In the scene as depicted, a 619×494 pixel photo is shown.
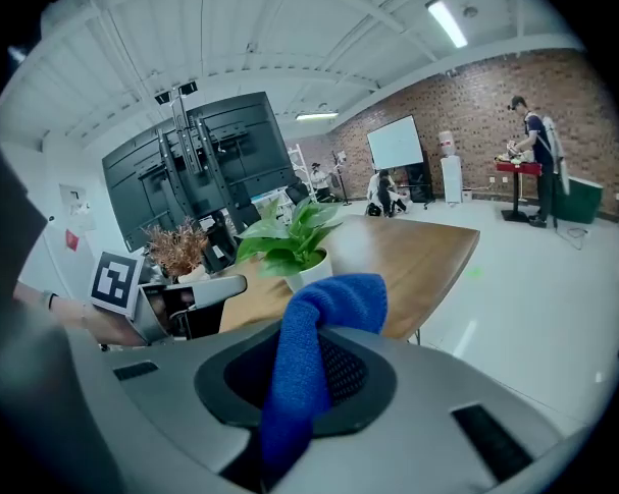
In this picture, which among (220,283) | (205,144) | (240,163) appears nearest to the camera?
(220,283)

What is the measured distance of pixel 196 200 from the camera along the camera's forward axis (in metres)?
0.71

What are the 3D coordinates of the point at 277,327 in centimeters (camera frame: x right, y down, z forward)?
(-1.9, 4.9, 8.6)

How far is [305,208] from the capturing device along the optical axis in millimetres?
257

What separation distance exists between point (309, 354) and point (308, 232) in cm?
20.0

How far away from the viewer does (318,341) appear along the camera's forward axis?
3.21 inches

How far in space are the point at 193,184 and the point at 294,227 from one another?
31.77 inches

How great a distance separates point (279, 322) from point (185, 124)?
1045 millimetres

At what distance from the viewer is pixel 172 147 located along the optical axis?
55.0 cm

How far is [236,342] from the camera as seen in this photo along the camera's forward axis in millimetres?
62

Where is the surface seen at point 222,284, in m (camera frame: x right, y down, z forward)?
(-0.113, 0.050, 0.181)

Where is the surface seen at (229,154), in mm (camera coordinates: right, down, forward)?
(-457, -541, 749)

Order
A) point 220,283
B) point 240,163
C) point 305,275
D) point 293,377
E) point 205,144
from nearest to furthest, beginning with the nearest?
point 293,377 → point 220,283 → point 305,275 → point 205,144 → point 240,163

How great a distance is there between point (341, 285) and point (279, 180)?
0.91 m

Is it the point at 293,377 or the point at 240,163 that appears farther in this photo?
the point at 240,163

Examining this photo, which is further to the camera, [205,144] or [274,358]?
[205,144]

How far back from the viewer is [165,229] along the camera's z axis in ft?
2.21

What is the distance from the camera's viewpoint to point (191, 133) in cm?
56.9

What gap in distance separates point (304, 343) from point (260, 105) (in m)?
1.22

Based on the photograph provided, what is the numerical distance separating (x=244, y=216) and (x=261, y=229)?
7.002ft

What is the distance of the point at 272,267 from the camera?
0.790 feet

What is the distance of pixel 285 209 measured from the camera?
11.049 feet

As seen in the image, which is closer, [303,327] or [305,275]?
[303,327]
